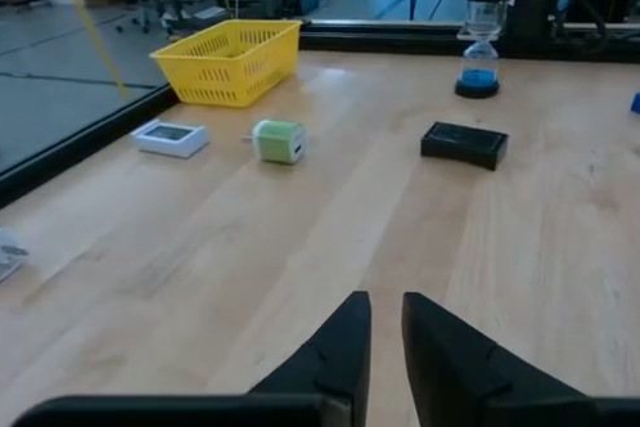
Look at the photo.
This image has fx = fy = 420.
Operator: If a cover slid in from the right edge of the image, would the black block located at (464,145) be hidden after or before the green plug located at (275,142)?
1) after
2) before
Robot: 2
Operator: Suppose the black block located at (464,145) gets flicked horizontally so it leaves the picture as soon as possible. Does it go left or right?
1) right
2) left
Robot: 1
